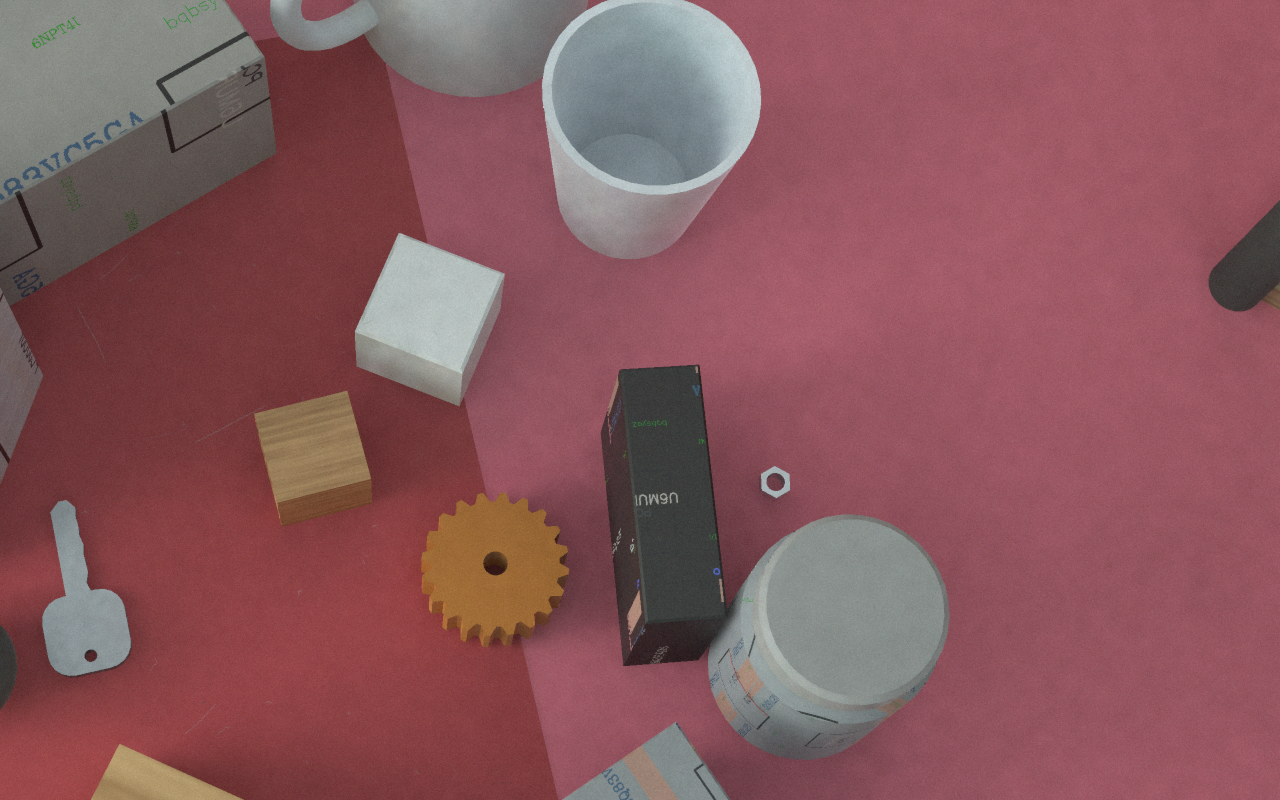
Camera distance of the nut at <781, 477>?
28.9 in
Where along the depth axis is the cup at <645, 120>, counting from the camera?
29.8 in
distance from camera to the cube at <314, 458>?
27.3 in
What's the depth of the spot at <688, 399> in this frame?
26.4 in
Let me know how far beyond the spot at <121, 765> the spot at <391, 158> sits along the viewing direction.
4.5 in
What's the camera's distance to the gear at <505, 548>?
27.6 in
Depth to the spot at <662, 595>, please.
25.7 in
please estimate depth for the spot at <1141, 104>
31.4 in
